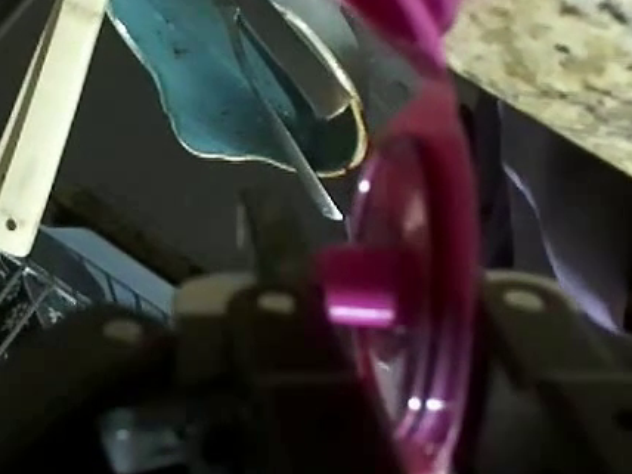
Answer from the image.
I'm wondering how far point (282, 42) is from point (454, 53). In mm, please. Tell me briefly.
roughly 247 millimetres
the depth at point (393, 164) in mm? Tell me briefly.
161 millimetres or so.
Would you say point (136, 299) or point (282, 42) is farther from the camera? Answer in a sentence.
Point (136, 299) is further away.
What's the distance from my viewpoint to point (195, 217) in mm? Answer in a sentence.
Its depth is about 740 millimetres.
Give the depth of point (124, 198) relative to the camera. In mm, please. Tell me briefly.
About 745 millimetres.
